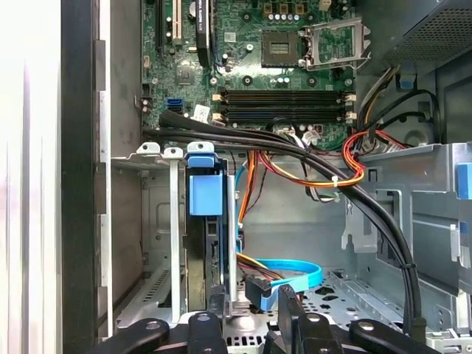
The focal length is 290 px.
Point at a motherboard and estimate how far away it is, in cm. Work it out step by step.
Pixel: (225, 62)
Edges: (142, 73), (353, 74)
Span in pixels = sqrt((353 - 142)^2 + (74 - 73)^2) = 211 px
Physical span ≈ 24.5 cm
Distance from the camera = focal length * physical span / span in pixels = 290 * 24.5 / 211 = 33.7 cm
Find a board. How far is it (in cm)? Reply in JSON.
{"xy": [174, 74], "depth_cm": 33.3}
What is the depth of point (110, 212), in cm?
18.1
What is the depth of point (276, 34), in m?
0.338
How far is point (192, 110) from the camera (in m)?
0.333
